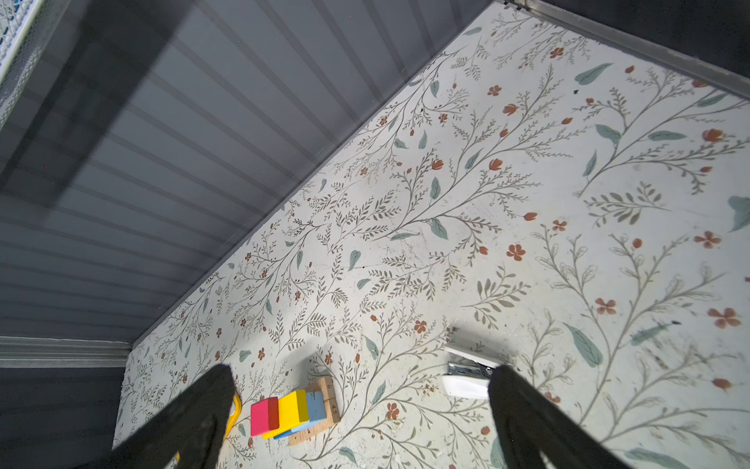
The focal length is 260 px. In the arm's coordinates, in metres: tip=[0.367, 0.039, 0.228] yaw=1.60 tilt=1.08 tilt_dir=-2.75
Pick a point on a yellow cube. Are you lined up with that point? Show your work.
Yellow cube: pixel (293, 404)
Where the gripper would land if it went straight down: (478, 379)
Offset right in the picture ≈ -0.195 m
Offset up in the picture ≈ -0.020 m
Picture right, in the arm's axes = (cos(yaw), sin(yaw)) = (cos(1.60), sin(1.60)) = (-0.029, 1.000)
Picture up, in the arm's axes = (-sin(yaw), cos(yaw)) = (-1.000, -0.029)
Move = offset right × picture right + offset up × picture up = -0.195 × (-0.029, 1.000) + (-0.020) × (-1.000, -0.029) = (0.026, -0.194) m
Target = tip + move = (0.367, 0.039) + (0.026, -0.194) = (0.393, -0.155) m
Distance to move = √(0.026² + (-0.194)²) = 0.196 m
Lined up (within 0.02 m)? 0.196 ≥ 0.02, so no
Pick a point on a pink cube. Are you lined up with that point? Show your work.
Pink cube: pixel (264, 411)
Where the gripper would land if it went straight down: (478, 379)
Offset right in the picture ≈ -0.224 m
Offset up in the picture ≈ -0.026 m
Picture right, in the arm's axes = (cos(yaw), sin(yaw)) = (cos(1.60), sin(1.60)) = (-0.029, 1.000)
Picture up, in the arm's axes = (-sin(yaw), cos(yaw)) = (-1.000, -0.029)
Move = offset right × picture right + offset up × picture up = -0.224 × (-0.029, 1.000) + (-0.026) × (-1.000, -0.029) = (0.032, -0.223) m
Target = tip + move = (0.367, 0.039) + (0.032, -0.223) = (0.399, -0.184) m
Distance to move = √(0.032² + (-0.223)²) = 0.225 m
Lined up (within 0.02 m)? 0.225 ≥ 0.02, so no
